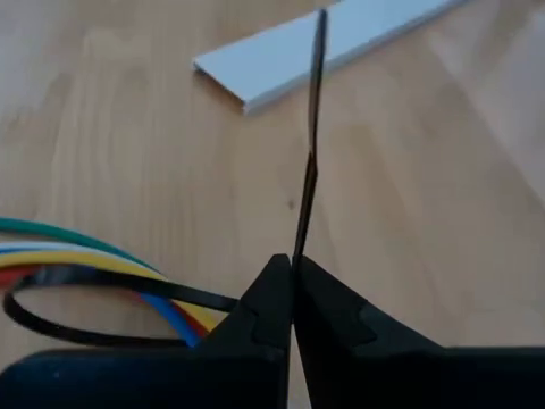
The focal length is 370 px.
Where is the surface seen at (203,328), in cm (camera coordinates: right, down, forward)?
(-2.5, 4.6, 13.3)

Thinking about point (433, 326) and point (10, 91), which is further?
point (10, 91)

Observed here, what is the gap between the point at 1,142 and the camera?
6.74 inches

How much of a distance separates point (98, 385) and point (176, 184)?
5.69 inches

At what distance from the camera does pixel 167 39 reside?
24.3 cm

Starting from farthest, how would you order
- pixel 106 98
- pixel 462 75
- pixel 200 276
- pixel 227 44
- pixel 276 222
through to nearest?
pixel 462 75 > pixel 227 44 > pixel 106 98 > pixel 276 222 > pixel 200 276

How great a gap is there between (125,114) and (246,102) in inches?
2.62

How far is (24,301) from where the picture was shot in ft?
0.429

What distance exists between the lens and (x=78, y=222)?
0.154 m

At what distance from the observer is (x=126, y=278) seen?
5.48 inches

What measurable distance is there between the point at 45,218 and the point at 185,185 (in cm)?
6.1

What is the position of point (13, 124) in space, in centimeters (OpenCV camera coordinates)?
(-13.0, -4.0, 17.9)

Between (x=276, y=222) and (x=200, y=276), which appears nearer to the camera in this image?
(x=200, y=276)

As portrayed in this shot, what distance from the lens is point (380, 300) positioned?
156 millimetres

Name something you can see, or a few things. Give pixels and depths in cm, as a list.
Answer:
- ziptie (310, 148): 20.3 cm

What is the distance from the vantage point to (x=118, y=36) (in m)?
0.236

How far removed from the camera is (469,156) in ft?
0.735

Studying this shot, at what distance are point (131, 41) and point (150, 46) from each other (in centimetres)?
1.3
